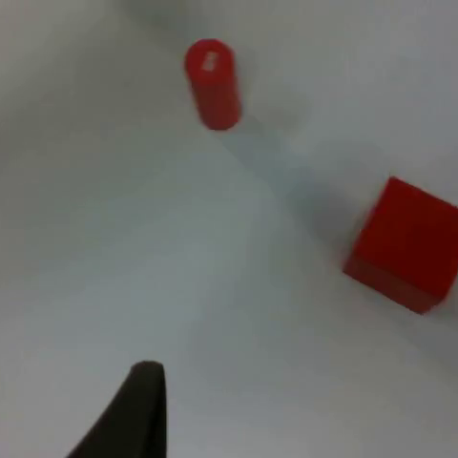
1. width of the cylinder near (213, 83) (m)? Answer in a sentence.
For the cylinder near (213, 83), the width is 0.028 meters.
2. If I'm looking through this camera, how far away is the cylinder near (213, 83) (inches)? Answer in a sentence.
In camera coordinates, the cylinder near (213, 83) has a depth of 12.9 inches.
